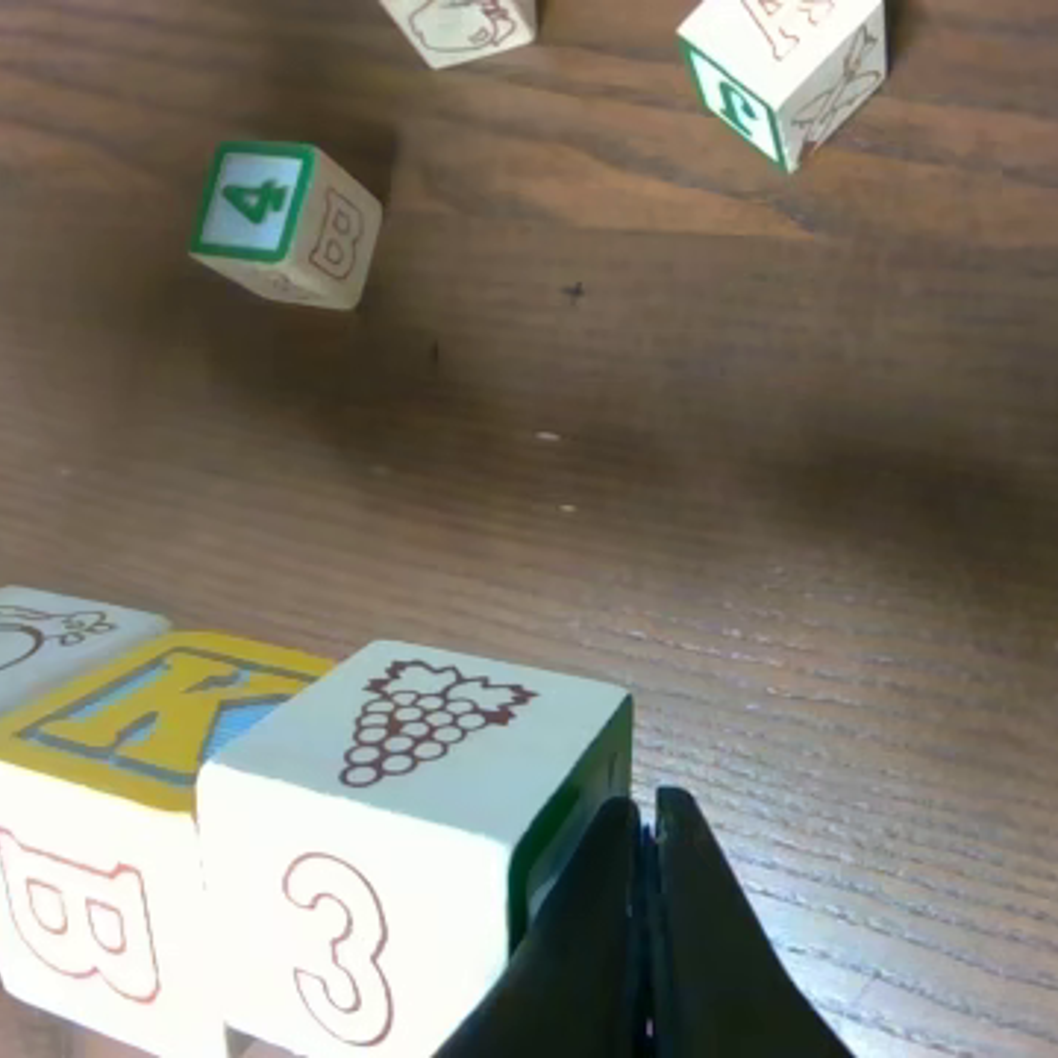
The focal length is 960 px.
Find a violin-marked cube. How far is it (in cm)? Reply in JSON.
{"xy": [289, 221], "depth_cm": 21.1}
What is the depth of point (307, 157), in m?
0.211
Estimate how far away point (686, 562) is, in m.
0.206
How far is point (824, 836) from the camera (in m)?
0.190
